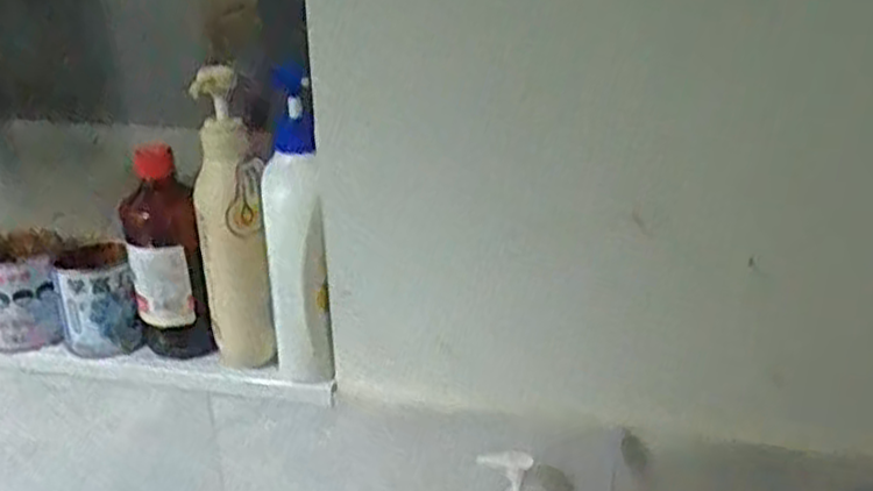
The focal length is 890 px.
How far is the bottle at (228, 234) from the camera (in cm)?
69.4
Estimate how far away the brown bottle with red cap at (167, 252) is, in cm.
72.8
